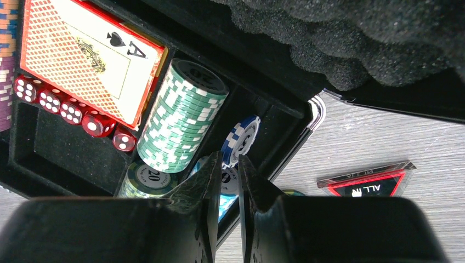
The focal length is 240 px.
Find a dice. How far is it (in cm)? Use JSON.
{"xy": [99, 124], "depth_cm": 17.7}
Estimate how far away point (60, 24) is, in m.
0.148
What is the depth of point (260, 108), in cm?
17.1
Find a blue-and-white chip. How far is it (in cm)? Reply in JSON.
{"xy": [241, 137], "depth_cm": 15.3}
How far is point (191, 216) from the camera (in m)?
0.049
